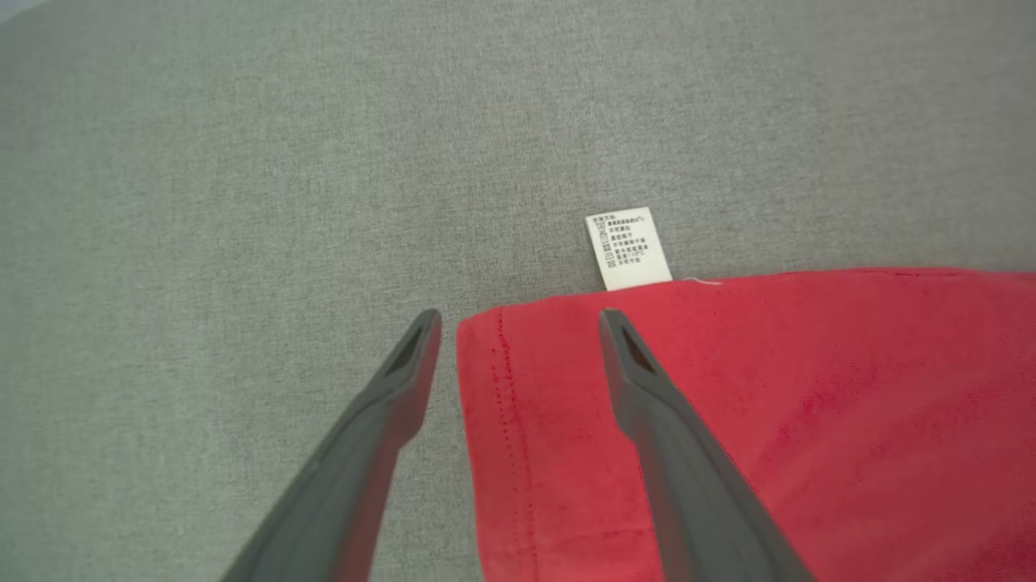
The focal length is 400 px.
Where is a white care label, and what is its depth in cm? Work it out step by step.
Pixel: (628, 250)
Edge pixels: (617, 211), (639, 285)
Size in pixels = sqrt((639 - 617)^2 + (285 - 211)^2) = 77 px
Real size: about 2.7 cm
Distance from the camera = focal length * real size / size in pixels = 400 * 2.7 / 77 = 14.0 cm
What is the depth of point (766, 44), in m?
0.148
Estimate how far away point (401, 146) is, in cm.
15.5
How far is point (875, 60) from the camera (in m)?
0.143
